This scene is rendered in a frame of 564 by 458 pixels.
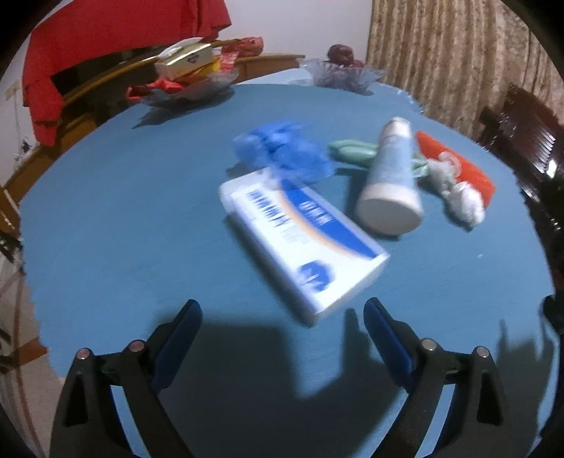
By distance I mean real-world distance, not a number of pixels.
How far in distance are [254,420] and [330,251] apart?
10.8cm

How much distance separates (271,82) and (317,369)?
74.8 centimetres

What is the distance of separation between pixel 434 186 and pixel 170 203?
295mm

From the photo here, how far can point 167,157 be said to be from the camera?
259 millimetres

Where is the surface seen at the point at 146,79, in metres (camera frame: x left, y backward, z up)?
(0.763, -0.779, 0.903)

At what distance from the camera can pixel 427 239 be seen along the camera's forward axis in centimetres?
16.4

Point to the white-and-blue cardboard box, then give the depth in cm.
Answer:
(303,247), 12.3 cm

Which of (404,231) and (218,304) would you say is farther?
(404,231)

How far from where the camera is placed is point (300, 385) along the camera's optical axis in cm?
10.1

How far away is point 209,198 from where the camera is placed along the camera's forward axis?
0.648 ft

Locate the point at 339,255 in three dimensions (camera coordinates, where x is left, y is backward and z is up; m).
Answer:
(-0.032, -0.119, -0.009)

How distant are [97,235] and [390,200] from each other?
27.7 centimetres

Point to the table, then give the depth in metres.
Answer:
[123, 211], 0.192 metres

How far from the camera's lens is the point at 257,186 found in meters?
0.156

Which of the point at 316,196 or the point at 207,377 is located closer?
the point at 207,377

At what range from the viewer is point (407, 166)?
129mm

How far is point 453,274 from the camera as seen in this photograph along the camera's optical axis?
0.140 metres

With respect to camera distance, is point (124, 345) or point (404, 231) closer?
point (124, 345)

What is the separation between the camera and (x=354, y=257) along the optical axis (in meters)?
0.118
